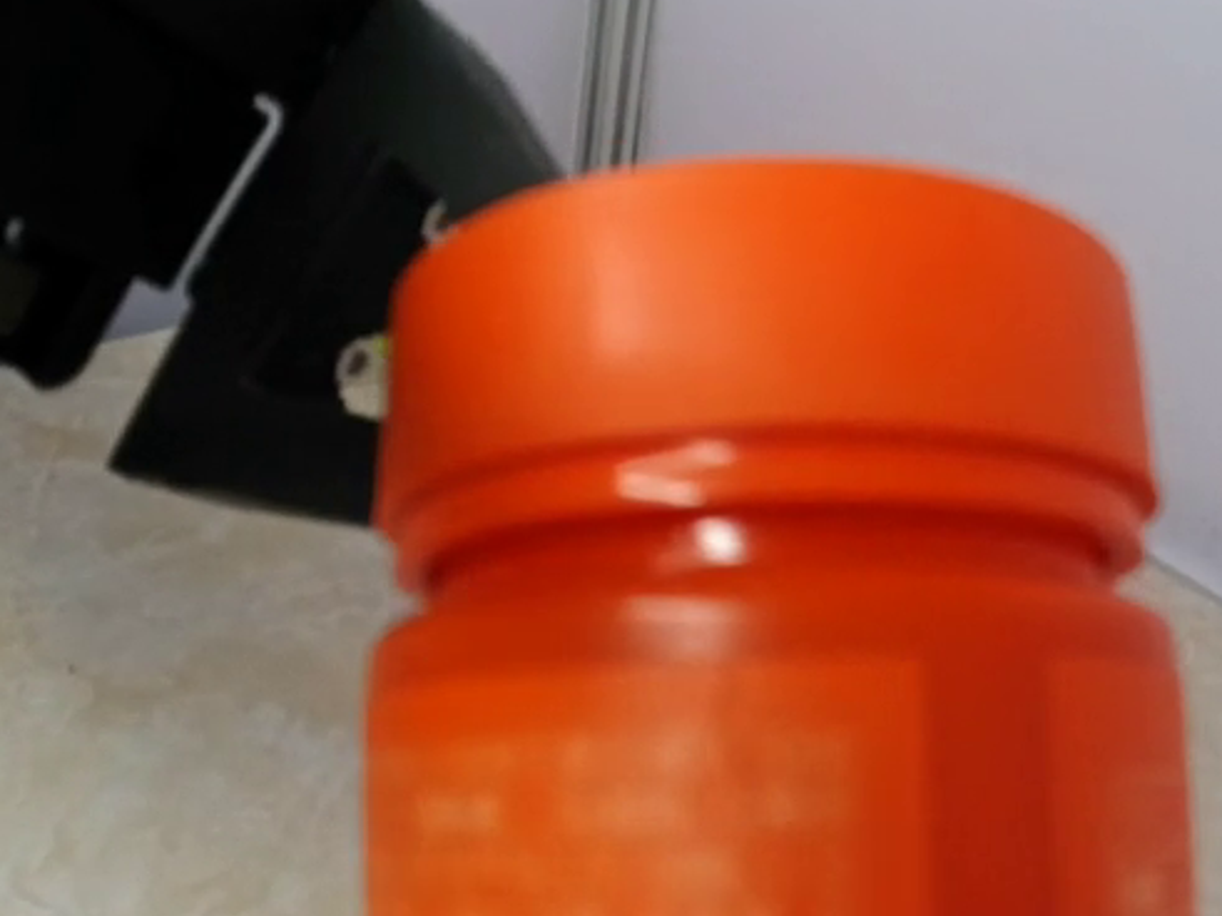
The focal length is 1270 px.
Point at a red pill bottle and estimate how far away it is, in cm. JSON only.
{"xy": [777, 802], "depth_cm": 5.5}
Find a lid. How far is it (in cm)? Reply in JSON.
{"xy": [722, 299], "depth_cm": 6.1}
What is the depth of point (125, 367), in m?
0.626
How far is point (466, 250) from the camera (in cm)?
6.8
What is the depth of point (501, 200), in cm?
12.9
